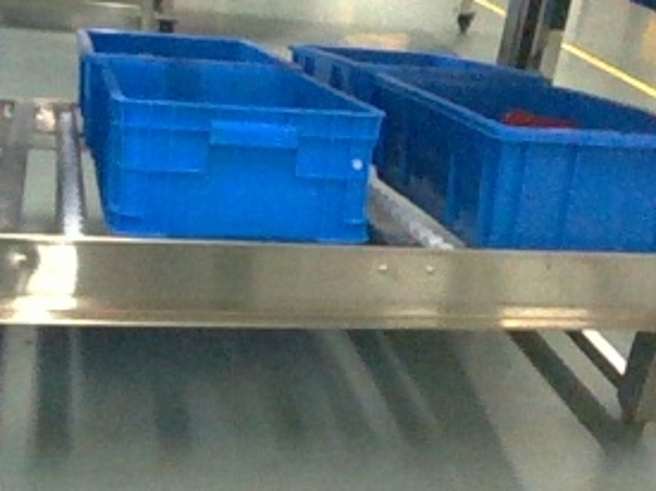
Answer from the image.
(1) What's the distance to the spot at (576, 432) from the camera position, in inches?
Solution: 60.7 in
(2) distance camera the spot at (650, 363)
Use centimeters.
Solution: 147.2 cm
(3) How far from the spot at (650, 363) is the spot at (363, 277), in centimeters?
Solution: 54.9 cm
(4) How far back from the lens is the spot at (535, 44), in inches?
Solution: 80.2 in
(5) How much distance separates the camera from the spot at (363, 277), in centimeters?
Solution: 115.6 cm
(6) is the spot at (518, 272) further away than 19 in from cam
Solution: Yes
